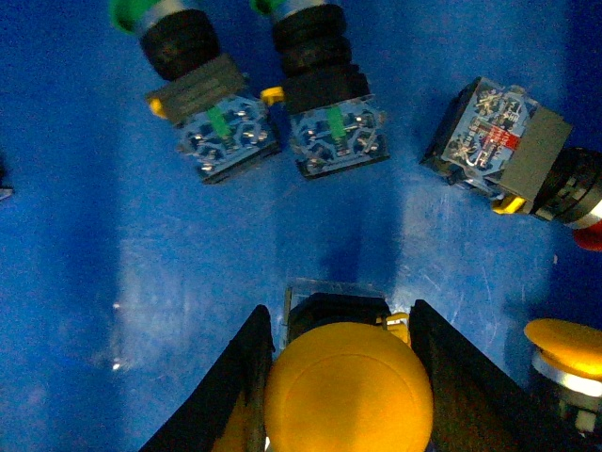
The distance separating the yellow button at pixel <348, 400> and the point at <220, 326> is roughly 10.4 cm.
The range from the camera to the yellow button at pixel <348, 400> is 7.9 cm.
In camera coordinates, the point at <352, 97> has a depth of 13.9 cm.
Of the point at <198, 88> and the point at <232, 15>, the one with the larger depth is the point at <232, 15>.
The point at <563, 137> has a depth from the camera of 13.7 cm.
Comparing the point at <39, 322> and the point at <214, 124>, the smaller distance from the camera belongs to the point at <214, 124>.
